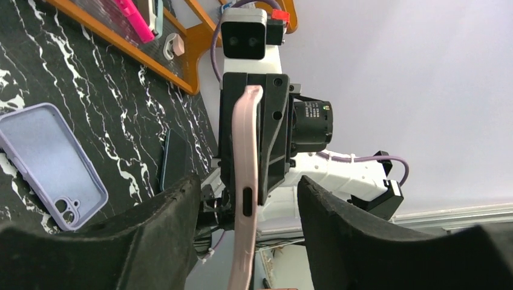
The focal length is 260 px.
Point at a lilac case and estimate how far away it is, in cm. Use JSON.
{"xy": [40, 144], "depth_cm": 30.6}
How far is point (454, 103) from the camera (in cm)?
64.5
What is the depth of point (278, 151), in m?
0.243
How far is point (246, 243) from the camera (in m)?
0.147
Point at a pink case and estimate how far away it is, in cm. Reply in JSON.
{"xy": [140, 26], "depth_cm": 48.8}
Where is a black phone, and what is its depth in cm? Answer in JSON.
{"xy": [176, 150], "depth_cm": 57.0}
